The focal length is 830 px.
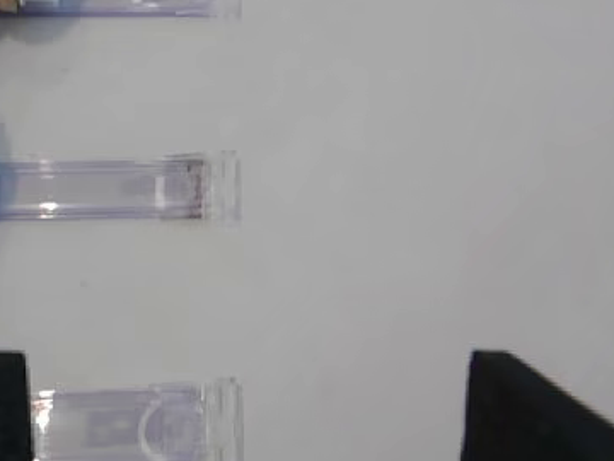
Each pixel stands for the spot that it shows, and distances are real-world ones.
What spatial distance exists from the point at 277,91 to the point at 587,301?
0.189 m

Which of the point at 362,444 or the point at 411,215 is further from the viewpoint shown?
the point at 411,215

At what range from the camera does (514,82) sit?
45.9 cm

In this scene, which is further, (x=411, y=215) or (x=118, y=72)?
(x=118, y=72)

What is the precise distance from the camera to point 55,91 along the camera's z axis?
17.39 inches

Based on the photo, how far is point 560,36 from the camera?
482 mm

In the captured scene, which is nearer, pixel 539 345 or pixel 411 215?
pixel 539 345

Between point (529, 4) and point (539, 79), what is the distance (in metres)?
0.064

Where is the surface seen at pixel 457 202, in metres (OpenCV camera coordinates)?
(0.073, -0.014, 0.408)

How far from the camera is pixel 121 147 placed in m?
0.420

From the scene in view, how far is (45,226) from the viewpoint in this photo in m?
0.389

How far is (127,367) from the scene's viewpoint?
347mm

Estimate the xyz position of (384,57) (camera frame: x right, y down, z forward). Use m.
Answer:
(0.043, -0.096, 0.467)

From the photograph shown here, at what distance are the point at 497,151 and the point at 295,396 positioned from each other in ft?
0.560

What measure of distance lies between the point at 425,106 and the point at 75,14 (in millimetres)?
209

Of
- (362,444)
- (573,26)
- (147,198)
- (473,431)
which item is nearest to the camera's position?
(473,431)

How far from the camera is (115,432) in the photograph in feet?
1.082

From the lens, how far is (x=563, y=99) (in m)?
0.452

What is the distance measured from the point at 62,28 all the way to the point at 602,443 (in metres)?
0.440

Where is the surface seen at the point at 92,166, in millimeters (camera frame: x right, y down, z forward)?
(-107, -32, 412)

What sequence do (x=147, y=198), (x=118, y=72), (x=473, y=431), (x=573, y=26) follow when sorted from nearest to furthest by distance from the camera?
(x=473, y=431)
(x=147, y=198)
(x=118, y=72)
(x=573, y=26)

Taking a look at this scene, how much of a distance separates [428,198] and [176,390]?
15.4 centimetres

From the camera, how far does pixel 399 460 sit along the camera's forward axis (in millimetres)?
329
